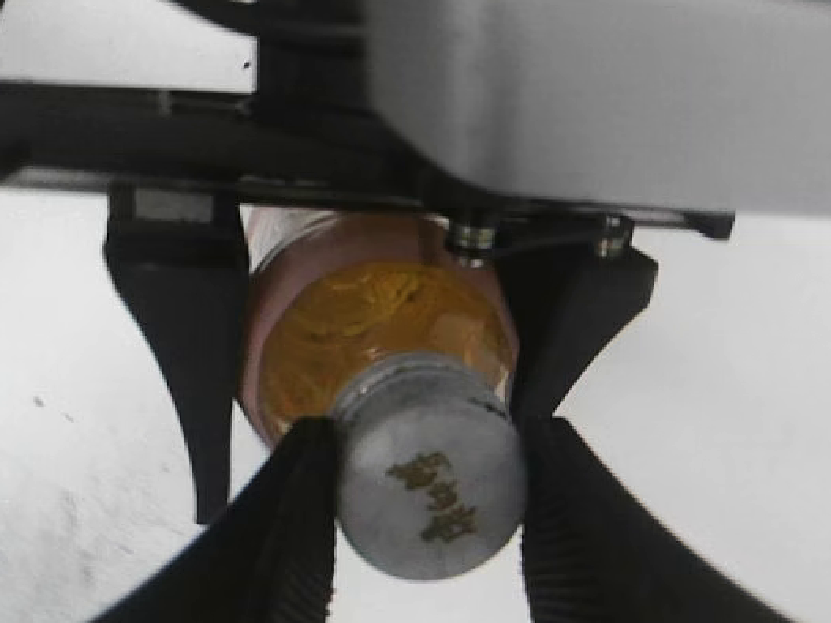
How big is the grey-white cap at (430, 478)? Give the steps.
Physical span ~ 3.3 cm
Edge pixels: (423, 354), (437, 578)
Apparent span = sqrt((437 - 423)**2 + (578 - 354)**2) = 224 px
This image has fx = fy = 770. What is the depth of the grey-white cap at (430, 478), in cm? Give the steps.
Distance from the camera = focal length * physical span / apparent span = 770 * 3.3 / 224 = 11.3 cm
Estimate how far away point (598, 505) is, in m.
0.09
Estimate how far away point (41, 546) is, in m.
0.33
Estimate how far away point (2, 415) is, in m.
0.31
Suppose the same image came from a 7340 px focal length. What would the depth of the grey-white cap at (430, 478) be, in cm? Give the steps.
Distance from the camera = focal length * physical span / apparent span = 7340 * 3.3 / 224 = 108.1 cm
